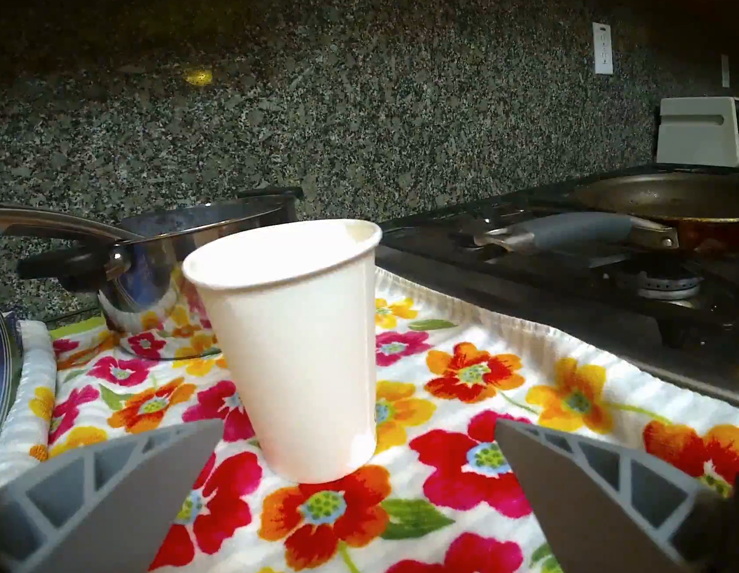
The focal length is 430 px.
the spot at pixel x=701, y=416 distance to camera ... 16.6 centimetres
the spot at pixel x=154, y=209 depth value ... 52.9 centimetres
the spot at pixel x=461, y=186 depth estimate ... 77.3 centimetres
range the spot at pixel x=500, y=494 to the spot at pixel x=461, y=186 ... 67.3 centimetres
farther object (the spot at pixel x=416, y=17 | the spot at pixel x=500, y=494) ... the spot at pixel x=416, y=17
